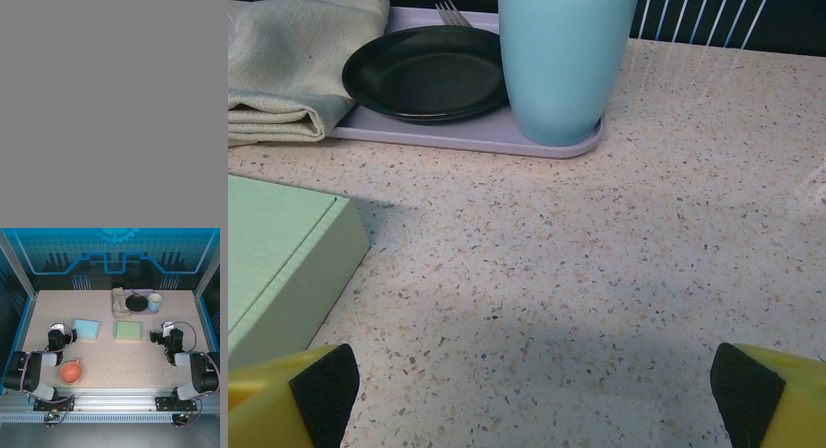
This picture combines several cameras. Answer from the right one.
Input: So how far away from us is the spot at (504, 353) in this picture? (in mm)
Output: Approximately 173 mm.
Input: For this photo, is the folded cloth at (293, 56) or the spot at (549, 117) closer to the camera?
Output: The spot at (549, 117) is in front.
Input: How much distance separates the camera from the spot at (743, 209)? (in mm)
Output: Around 237 mm.
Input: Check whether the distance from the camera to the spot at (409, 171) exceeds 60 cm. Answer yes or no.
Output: No.
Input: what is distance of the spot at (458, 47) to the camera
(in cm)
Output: About 33.4 cm from the camera.
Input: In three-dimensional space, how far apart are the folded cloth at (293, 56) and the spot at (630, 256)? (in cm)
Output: I get 29.6 cm.
